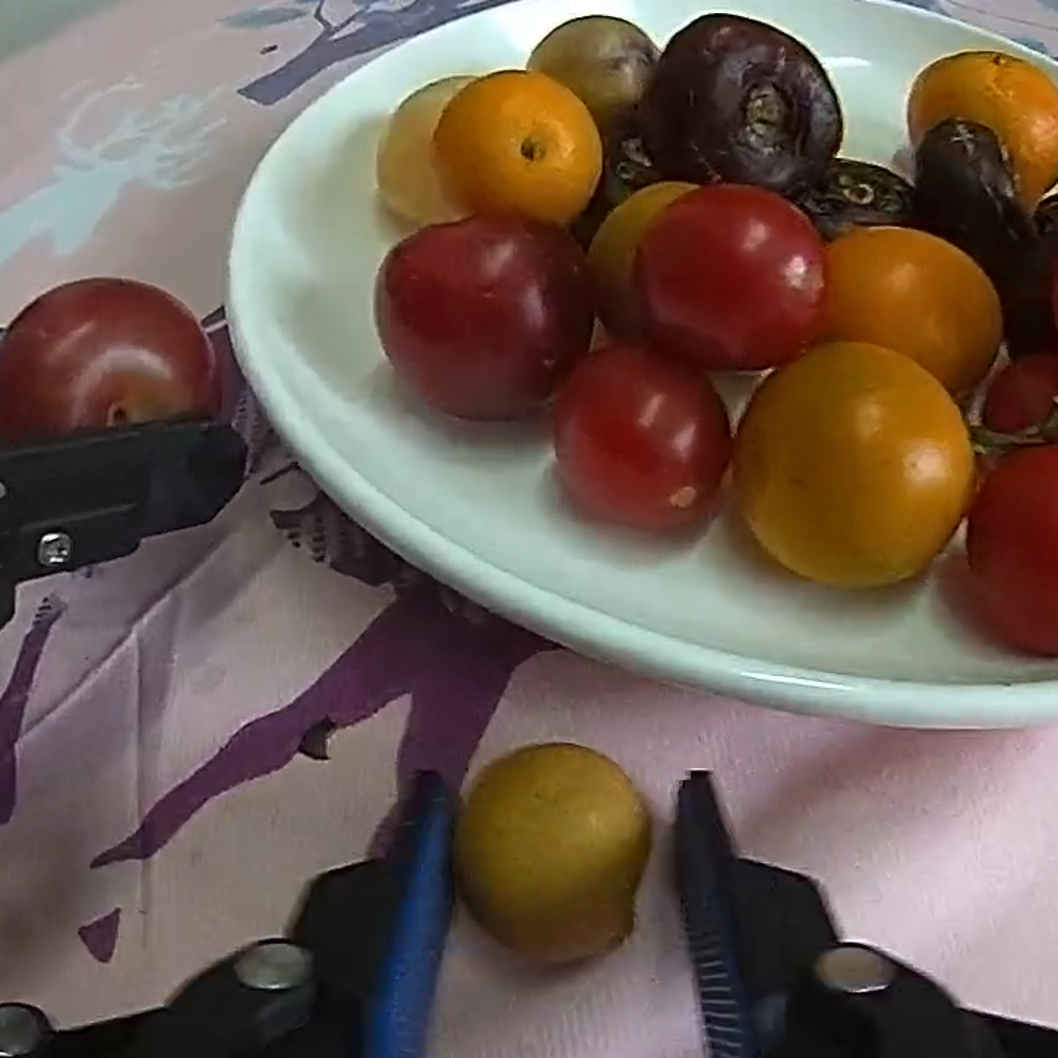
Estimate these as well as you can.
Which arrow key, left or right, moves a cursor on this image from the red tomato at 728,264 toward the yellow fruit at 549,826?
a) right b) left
b)
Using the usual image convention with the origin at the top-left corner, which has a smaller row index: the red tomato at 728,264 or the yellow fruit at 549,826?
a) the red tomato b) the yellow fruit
a)
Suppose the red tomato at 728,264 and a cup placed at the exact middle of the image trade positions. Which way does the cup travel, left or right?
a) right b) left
a)
